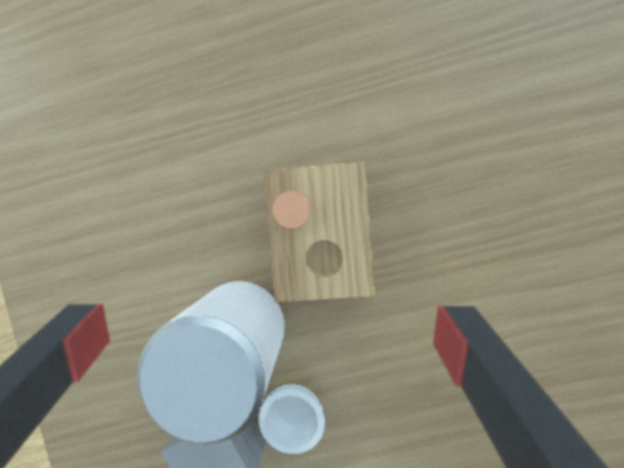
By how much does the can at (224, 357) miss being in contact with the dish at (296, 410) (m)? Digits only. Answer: 0.02
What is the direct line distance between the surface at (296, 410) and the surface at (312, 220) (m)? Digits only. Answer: 0.16
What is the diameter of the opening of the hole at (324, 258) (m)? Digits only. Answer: 0.03
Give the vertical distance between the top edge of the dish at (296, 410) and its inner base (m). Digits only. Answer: 0.02
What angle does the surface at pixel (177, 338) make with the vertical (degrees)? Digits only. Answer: 90
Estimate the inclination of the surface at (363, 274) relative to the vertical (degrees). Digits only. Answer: 90
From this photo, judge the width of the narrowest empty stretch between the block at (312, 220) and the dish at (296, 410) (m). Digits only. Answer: 0.07
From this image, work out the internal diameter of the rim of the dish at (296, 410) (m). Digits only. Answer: 0.04
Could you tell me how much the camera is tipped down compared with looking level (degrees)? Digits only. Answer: 86
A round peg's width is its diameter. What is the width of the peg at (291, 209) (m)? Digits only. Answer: 0.03
